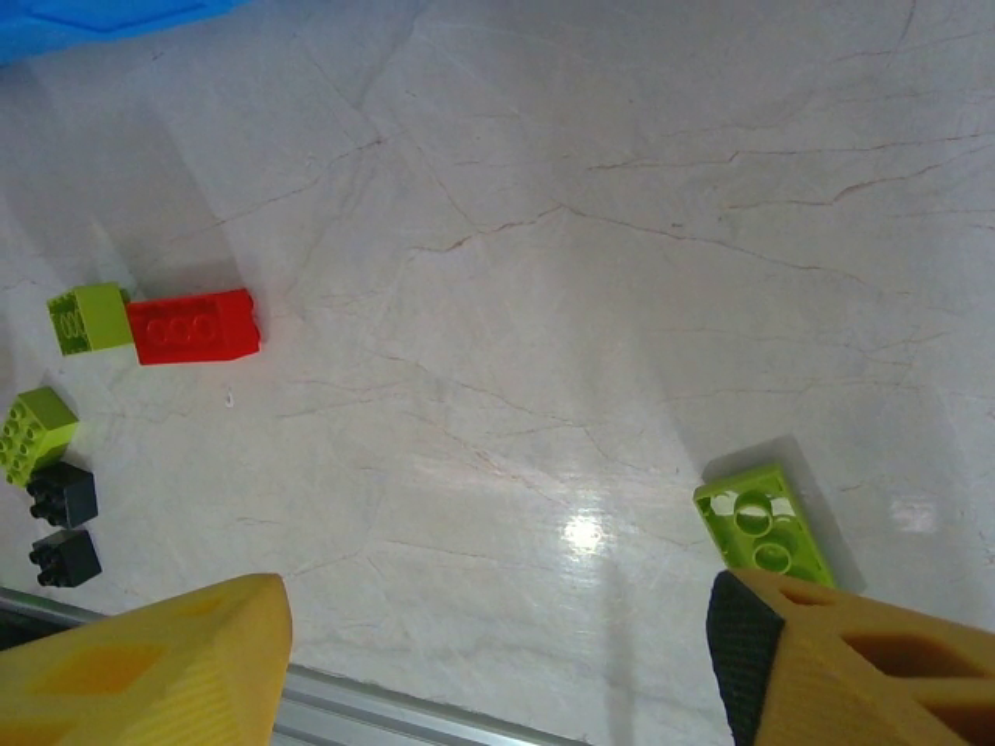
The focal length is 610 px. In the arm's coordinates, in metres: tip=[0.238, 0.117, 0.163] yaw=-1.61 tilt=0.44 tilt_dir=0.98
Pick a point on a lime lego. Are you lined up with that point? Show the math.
Lime lego: pixel (762, 524)
Where the gripper would land: (646, 378)
Gap right in the image ≈ 0.045 m
Gap up in the image ≈ -0.048 m
Image right, in the arm's axes = (cos(yaw), sin(yaw)) = (cos(-1.61), sin(-1.61)) = (-0.039, -0.999)
Image up, in the arm's axes = (-sin(yaw), cos(yaw)) = (0.999, -0.039)
Move = gap right × image right + gap up × image up = 0.045 × (-0.039, -0.999) + (-0.048) × (0.999, -0.039) = (-0.050, -0.043) m
Target = tip + move = (0.238, 0.117) + (-0.050, -0.043) = (0.188, 0.074) m
Length of the move = √((-0.050)² + (-0.043)²) = 0.066 m
Lined up (within 0.02 m)? 0.066 ≥ 0.02, so no
